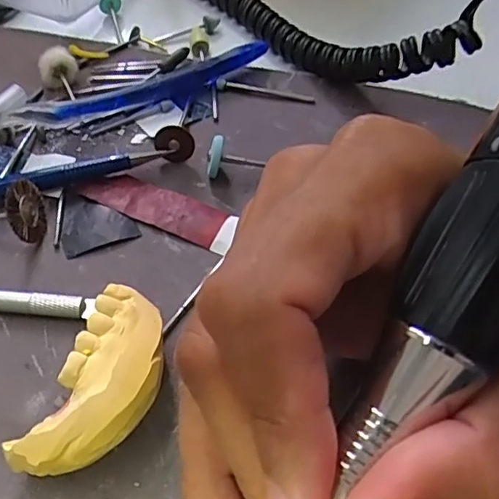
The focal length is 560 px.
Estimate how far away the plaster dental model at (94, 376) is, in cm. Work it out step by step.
Opposite edges: (146, 297), (30, 475)
True size ≈ 6.6 cm
Apparent size = √((146 − 30)² + (475 − 297)²) = 212 px
Distance from the camera = focal length × true size ÷ apparent size = 560 × 6.6 ÷ 212 = 17.4 cm
